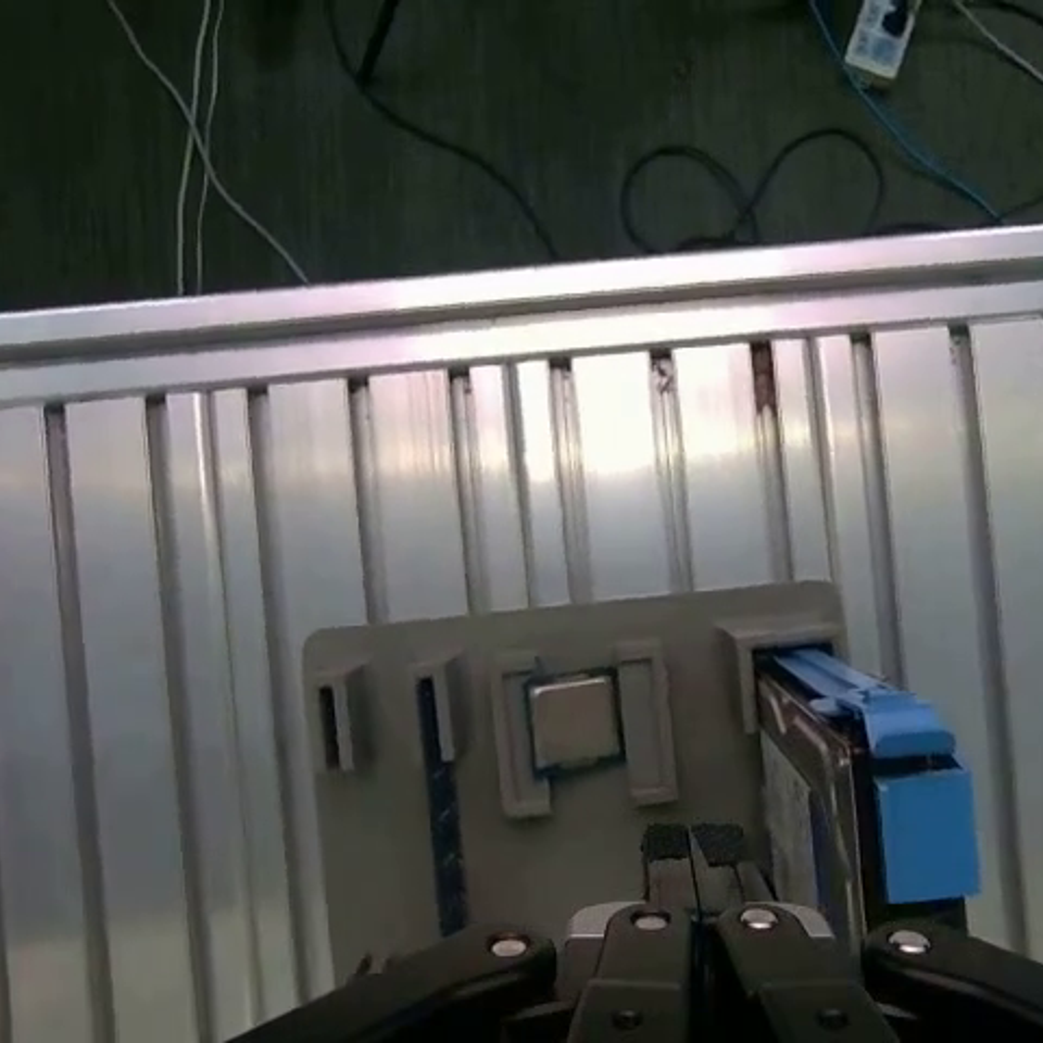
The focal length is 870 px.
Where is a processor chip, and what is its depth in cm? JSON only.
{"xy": [576, 718], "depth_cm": 32.0}
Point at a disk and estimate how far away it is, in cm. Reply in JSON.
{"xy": [868, 765], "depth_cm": 18.3}
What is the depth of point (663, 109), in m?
1.20
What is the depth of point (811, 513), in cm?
34.2
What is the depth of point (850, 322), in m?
0.34
